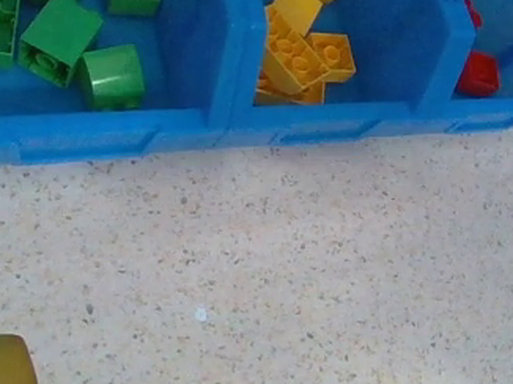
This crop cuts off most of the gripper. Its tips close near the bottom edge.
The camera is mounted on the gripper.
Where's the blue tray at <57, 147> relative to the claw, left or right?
Left.

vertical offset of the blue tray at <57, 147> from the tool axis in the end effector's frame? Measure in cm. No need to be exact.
8 centimeters down.

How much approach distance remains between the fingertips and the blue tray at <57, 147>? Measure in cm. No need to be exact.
About 22 centimeters.

